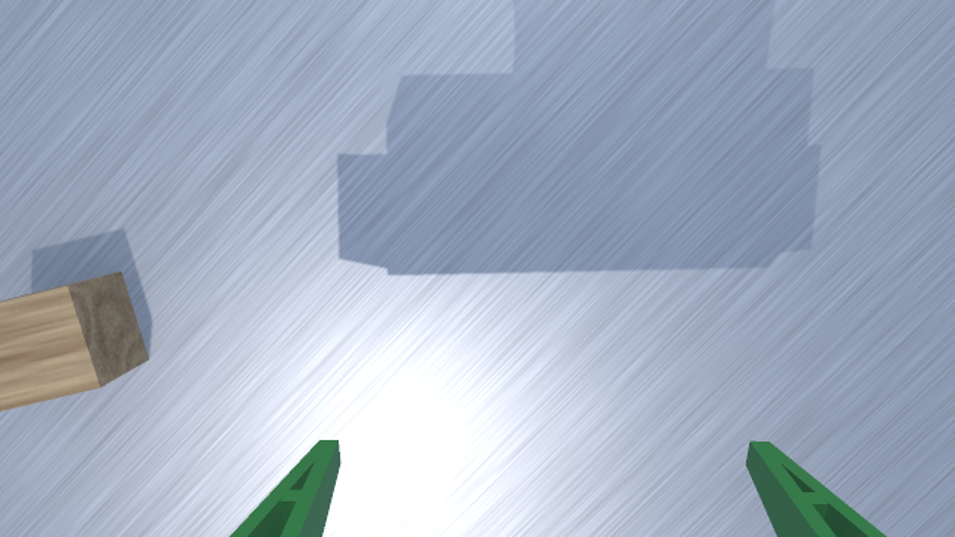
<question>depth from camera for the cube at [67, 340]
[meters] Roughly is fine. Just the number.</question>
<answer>0.16</answer>
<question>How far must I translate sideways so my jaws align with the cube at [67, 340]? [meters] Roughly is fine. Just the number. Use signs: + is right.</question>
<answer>-0.11</answer>
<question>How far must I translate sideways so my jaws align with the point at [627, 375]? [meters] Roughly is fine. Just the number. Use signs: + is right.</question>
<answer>0.03</answer>
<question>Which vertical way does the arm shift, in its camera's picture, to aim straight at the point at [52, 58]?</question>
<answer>up</answer>
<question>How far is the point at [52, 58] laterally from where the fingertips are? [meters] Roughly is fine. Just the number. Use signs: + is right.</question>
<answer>-0.13</answer>
